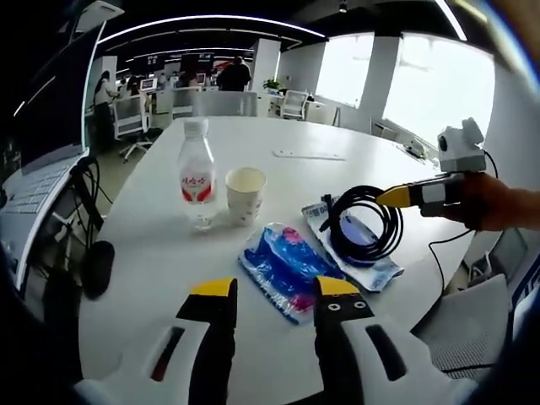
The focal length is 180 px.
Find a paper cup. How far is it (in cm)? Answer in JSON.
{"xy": [246, 181], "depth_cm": 31.0}
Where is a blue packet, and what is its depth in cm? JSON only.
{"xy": [282, 263], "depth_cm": 23.1}
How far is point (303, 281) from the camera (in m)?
0.215
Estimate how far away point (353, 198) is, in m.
0.228
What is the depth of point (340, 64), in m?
3.038
